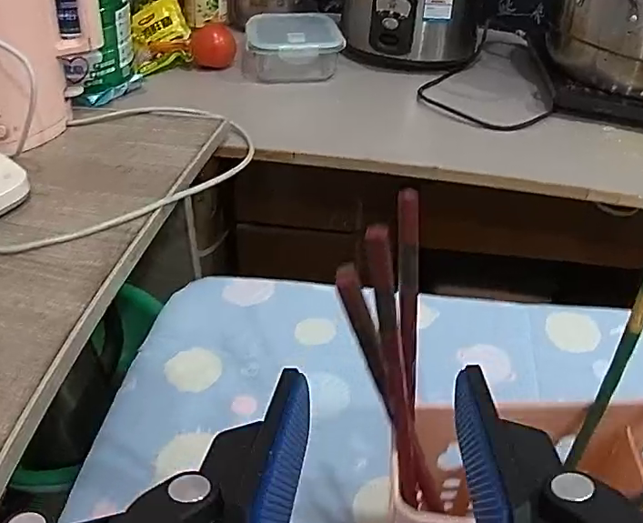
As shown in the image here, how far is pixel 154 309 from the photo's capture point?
0.735 m

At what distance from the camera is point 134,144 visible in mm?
610

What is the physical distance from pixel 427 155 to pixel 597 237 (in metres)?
0.329

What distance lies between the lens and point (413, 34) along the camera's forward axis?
0.823 metres

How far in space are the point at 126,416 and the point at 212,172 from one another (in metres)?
0.486

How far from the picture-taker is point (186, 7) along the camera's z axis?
945mm

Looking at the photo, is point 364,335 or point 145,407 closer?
point 364,335

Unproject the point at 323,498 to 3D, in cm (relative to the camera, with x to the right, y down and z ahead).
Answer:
(-0.2, 16.0, 35.5)

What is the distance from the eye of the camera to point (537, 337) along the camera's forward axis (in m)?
0.467

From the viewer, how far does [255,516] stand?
0.078 meters

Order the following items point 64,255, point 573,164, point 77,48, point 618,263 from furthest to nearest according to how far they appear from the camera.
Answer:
point 618,263 → point 573,164 → point 77,48 → point 64,255

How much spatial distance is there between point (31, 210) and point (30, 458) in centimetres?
26.2

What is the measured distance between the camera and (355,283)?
207 mm

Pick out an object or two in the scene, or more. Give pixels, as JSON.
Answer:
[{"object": "kettle", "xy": [34, 46]}]

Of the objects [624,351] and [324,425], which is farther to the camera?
[324,425]

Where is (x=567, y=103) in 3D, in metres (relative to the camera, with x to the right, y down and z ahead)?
(0.374, -0.242, 0.773)

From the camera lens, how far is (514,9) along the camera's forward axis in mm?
1055

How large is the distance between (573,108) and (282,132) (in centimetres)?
44.8
